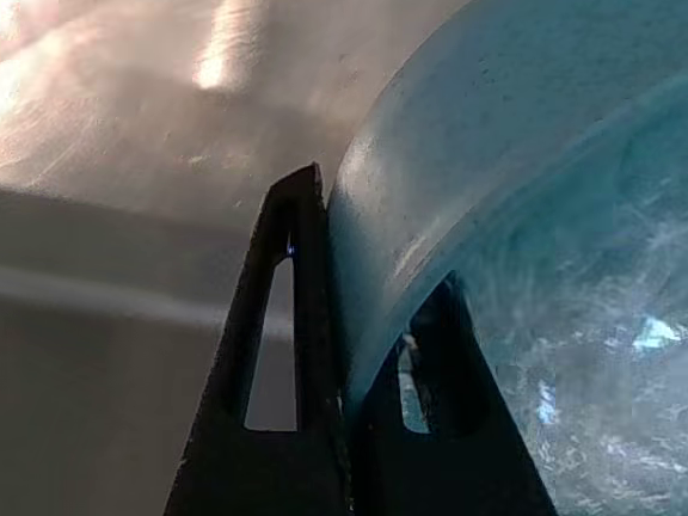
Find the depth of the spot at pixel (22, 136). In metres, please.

0.290 metres

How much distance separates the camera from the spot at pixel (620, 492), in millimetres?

183 millimetres

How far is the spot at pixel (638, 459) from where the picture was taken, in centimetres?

18.3 centimetres

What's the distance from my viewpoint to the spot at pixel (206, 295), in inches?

14.5 inches

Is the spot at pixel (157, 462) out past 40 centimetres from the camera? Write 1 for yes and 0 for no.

0

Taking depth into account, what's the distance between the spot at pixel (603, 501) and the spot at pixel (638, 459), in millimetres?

12 millimetres

